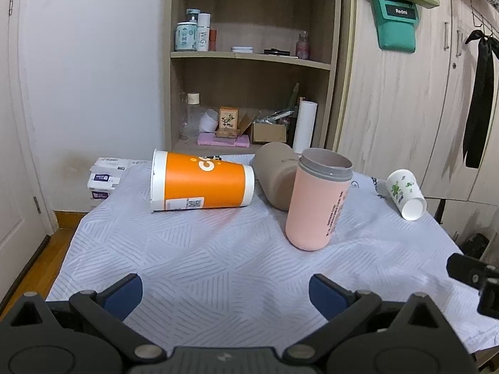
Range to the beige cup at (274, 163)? approximately 35.7 cm
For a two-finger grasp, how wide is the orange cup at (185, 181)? approximately 6.7 cm
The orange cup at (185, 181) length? approximately 13.4 cm
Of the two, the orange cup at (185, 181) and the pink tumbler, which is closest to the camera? the pink tumbler
